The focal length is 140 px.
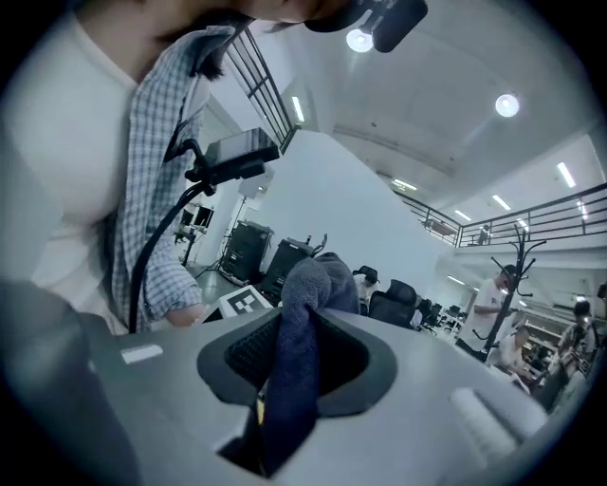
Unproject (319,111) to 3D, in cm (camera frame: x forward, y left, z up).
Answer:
(320.9, -44.9, 359.0)

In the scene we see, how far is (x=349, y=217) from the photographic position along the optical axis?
2.49 metres

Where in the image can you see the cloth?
[301,332]

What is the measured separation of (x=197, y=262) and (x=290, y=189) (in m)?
2.14

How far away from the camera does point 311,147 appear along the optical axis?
2.67 m

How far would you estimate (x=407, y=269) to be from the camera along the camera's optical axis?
7.593 feet

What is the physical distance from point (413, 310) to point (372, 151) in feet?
18.89

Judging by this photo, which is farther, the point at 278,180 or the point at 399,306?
the point at 278,180

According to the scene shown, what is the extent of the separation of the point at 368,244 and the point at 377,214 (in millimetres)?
587

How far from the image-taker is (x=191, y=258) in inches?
83.73

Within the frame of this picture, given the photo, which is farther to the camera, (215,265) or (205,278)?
(215,265)

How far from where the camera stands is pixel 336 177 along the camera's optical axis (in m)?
2.56

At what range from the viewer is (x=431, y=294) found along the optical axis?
2638 mm

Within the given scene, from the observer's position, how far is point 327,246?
249.7 cm

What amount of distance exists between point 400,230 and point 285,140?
10.012ft

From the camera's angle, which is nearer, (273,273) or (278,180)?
(273,273)

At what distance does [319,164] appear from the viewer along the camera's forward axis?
2617 millimetres

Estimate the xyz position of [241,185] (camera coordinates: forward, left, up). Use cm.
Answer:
(176.1, 82.3, 72.4)
